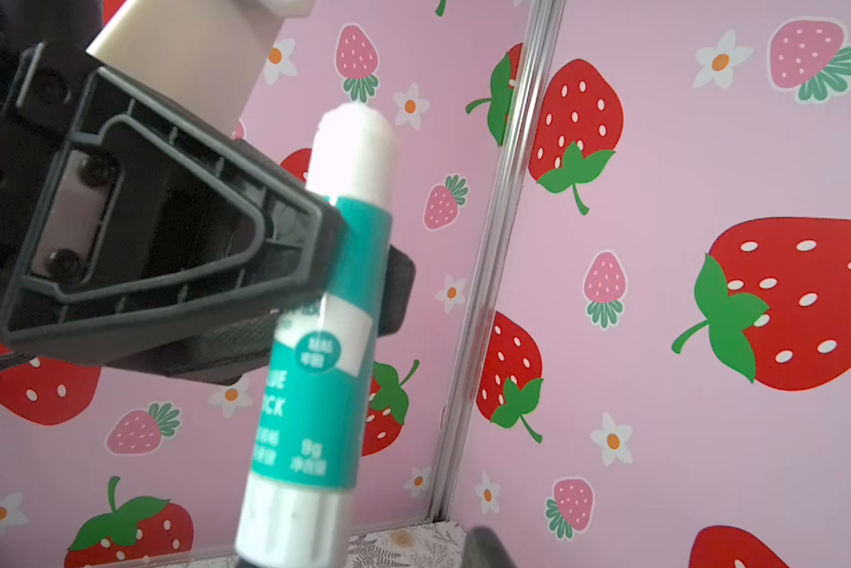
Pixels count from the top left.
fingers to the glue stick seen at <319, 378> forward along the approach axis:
14 millimeters
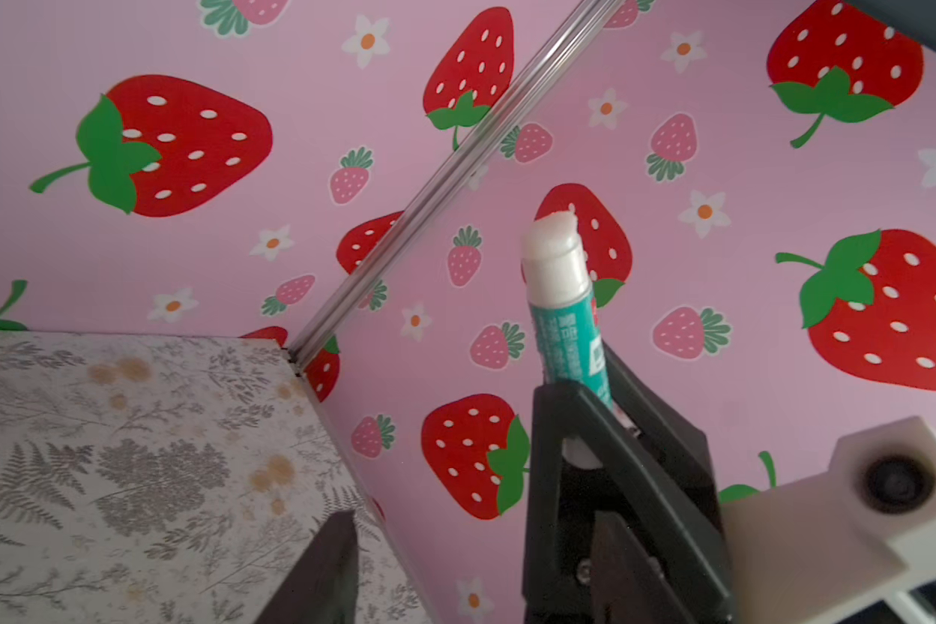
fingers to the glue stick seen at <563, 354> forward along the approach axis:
70 millimeters
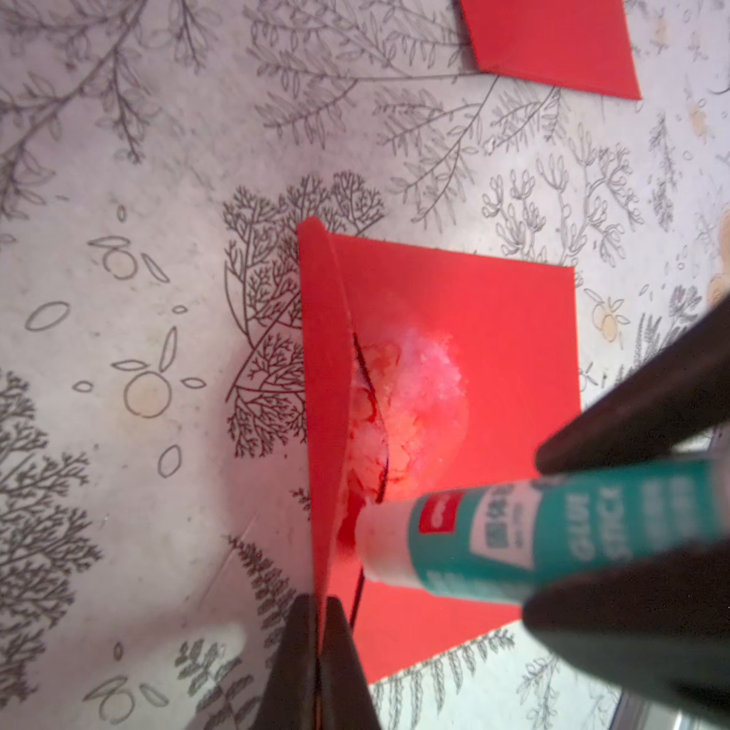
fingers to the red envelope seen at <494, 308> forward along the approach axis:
64 millimeters
